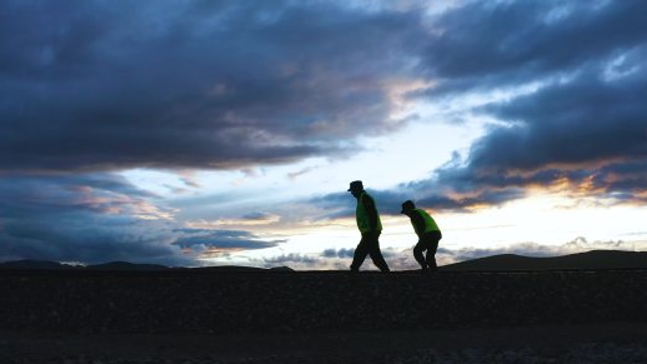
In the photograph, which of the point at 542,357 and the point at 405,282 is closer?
the point at 542,357

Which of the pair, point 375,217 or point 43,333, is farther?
point 375,217

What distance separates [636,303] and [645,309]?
219mm

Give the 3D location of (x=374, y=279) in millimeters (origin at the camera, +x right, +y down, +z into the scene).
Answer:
(1108, 2137, 14572)

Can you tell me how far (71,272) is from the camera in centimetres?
1530

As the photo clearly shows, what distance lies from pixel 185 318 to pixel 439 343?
4.98 metres

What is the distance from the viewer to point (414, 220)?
17.0 m

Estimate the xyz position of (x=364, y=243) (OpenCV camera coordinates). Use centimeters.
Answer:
(98, 148, 1609)

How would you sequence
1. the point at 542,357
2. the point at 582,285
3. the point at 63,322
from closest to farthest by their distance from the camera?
the point at 542,357
the point at 63,322
the point at 582,285

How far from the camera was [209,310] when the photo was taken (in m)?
13.4

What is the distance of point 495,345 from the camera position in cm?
1200

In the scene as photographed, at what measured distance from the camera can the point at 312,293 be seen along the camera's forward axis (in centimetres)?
1392

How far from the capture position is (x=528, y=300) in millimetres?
14686

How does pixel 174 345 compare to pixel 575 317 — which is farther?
pixel 575 317

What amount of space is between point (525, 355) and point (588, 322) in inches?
160

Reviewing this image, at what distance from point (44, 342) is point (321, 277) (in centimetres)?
561

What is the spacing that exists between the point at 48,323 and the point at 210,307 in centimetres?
317

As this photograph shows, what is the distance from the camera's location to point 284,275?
14.5 metres

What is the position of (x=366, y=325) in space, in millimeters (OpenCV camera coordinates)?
(865, 2887, 13354)

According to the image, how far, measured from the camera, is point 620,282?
15.9m

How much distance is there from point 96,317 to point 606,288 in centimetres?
1133

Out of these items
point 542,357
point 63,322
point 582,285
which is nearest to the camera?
point 542,357

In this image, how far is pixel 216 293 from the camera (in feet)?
45.2
